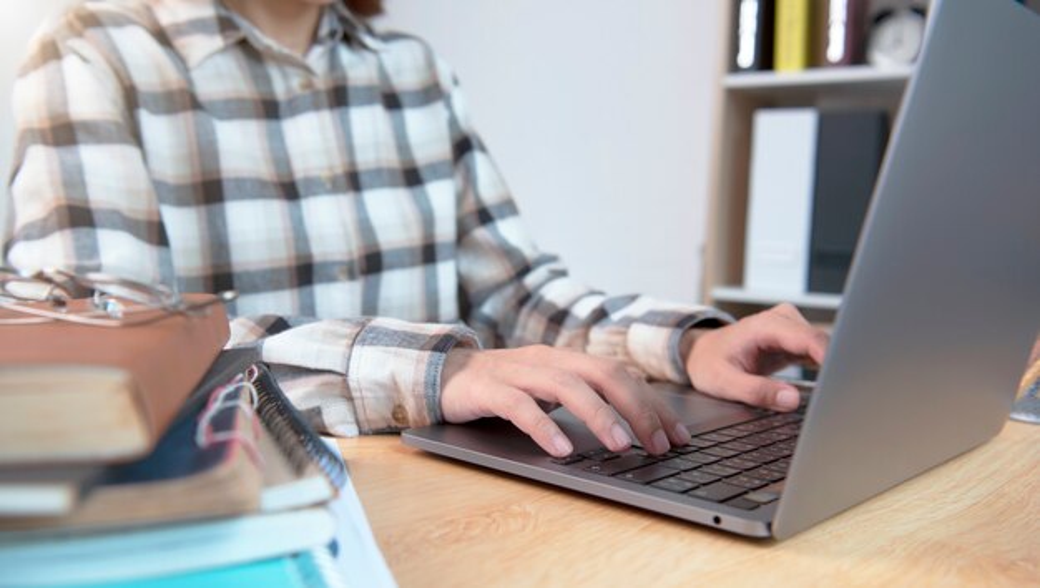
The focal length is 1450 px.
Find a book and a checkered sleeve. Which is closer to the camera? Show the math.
Book: pixel (780, 200), depth ≈ 224.0 cm
Checkered sleeve: pixel (544, 283), depth ≈ 166.6 cm
Comparison: 166.6 < 224.0
Closer: checkered sleeve
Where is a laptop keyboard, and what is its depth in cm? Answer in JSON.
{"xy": [710, 462], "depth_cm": 102.9}
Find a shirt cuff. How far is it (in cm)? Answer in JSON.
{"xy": [401, 372], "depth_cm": 115.7}
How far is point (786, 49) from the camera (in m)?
2.237
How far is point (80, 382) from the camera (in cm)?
74.8
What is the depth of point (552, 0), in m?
2.859
